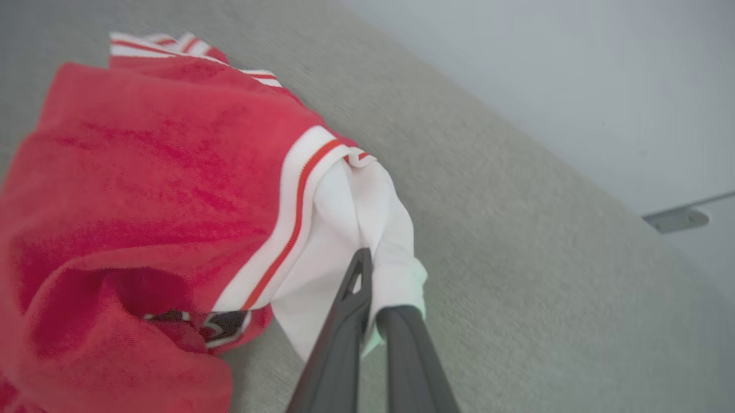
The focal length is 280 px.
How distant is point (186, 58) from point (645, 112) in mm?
451

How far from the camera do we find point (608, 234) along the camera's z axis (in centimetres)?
26.0

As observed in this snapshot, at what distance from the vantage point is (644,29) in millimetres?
254

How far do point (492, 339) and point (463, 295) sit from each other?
1.49 inches

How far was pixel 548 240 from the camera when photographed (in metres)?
0.243

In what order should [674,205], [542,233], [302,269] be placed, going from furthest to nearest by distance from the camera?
[674,205] → [542,233] → [302,269]

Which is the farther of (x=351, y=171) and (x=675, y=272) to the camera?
(x=675, y=272)

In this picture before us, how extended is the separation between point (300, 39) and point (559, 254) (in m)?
0.298

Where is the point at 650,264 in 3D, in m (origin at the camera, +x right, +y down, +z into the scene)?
(0.270, 0.056, 0.263)

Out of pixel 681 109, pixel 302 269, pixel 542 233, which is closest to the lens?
pixel 302 269

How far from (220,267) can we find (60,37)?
0.266m

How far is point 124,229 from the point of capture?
0.136 meters

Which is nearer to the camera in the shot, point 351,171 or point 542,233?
point 351,171

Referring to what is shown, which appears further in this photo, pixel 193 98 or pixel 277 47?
pixel 277 47

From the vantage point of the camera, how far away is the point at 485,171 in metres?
0.253

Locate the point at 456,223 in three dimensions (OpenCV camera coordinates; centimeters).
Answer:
(7.2, 1.5, 23.0)

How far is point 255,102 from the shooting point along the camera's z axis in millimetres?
154

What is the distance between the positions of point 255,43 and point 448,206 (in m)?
0.220

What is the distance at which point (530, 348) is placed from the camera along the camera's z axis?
21.3 centimetres

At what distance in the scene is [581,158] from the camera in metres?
0.409

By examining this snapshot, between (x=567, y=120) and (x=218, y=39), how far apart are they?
16.47 inches

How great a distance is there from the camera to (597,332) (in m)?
0.228

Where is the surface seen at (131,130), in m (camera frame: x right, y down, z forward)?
(-0.122, -0.039, 0.146)
